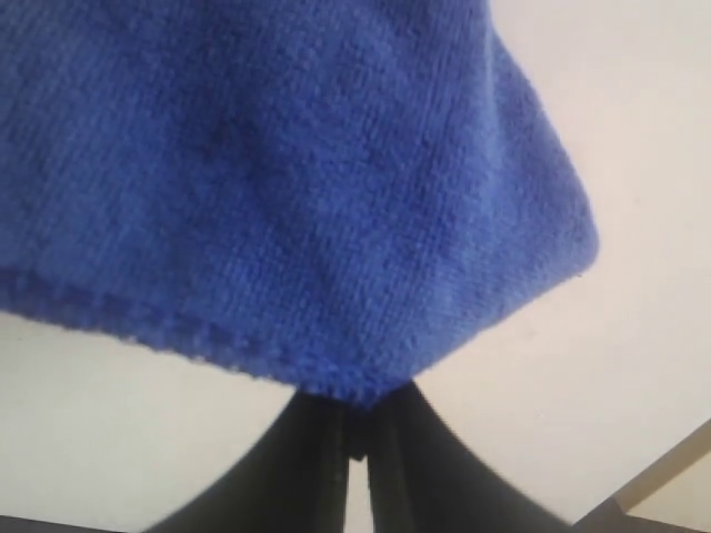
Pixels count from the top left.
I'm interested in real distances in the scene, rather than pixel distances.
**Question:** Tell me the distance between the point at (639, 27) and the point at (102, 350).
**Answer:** ~22.2 centimeters

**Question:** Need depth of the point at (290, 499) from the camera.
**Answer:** ~6.5 centimeters

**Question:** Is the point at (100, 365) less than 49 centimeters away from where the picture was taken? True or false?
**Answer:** true

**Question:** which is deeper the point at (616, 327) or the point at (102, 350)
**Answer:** the point at (616, 327)

